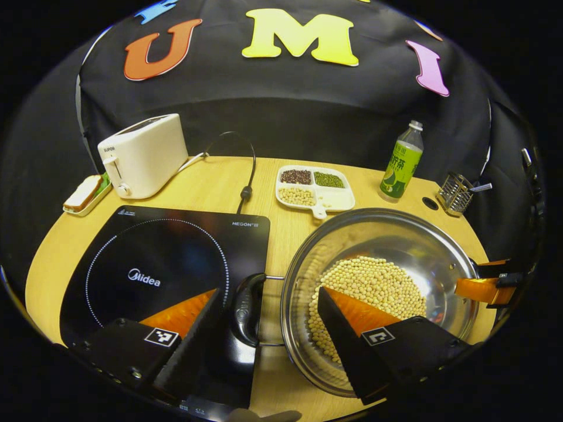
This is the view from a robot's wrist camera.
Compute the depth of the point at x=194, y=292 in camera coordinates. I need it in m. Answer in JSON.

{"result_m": 0.146}

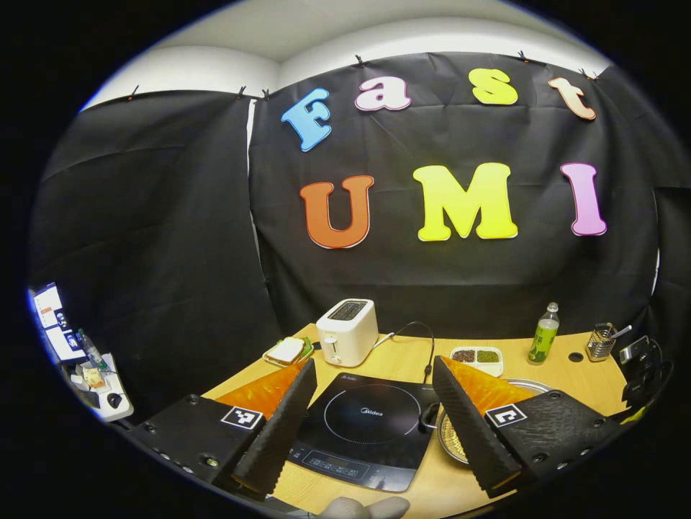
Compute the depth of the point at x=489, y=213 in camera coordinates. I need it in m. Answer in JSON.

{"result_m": 0.607}

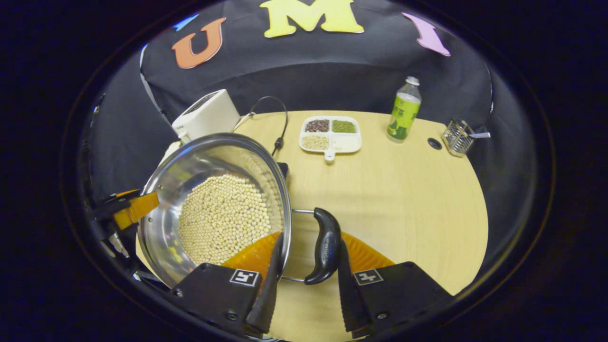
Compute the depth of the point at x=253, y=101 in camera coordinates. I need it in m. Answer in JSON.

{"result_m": 0.543}

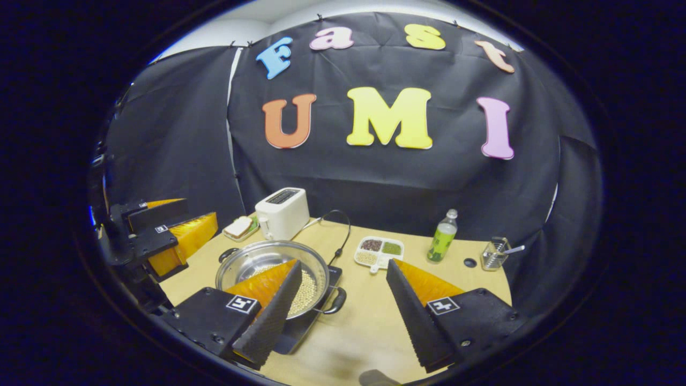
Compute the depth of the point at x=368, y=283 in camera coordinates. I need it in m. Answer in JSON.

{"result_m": 0.431}

